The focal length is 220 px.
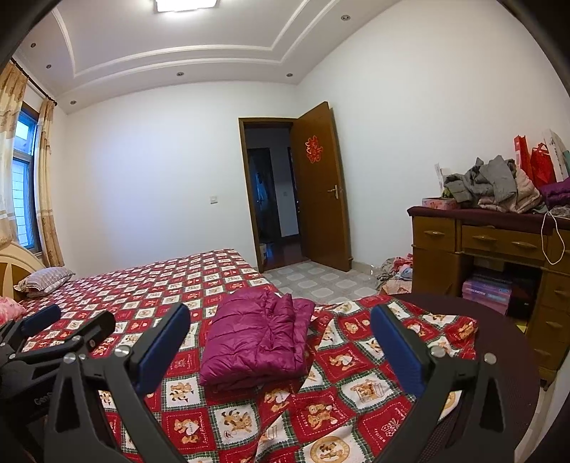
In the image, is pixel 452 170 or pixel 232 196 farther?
pixel 232 196

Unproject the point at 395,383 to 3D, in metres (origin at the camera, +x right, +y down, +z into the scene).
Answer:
(0.199, 0.239, 0.276)

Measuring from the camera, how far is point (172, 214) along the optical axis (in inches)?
93.41

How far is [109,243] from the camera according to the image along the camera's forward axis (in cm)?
204.4

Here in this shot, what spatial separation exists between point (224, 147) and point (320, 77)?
5.169 ft

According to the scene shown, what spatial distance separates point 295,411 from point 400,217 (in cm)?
187.5

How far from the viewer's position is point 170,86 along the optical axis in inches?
82.84

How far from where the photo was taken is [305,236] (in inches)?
129.55

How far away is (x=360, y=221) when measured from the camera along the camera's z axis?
89.66 inches

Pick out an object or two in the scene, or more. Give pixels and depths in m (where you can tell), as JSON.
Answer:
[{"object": "wooden table", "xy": [473, 242]}, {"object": "purple jacket", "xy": [257, 338], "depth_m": 0.396}, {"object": "bedspread", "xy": [356, 360], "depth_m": 0.371}]

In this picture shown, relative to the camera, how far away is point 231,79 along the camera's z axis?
2397mm

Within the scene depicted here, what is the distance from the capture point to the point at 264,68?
2.250 metres

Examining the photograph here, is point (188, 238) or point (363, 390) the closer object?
point (363, 390)

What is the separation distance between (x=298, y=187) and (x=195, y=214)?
59.61 inches

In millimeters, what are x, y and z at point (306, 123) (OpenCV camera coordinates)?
(365, -1590, 2577)

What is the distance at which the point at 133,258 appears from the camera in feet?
7.192

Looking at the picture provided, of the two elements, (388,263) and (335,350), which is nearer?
(335,350)

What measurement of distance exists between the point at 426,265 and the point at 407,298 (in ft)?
2.177
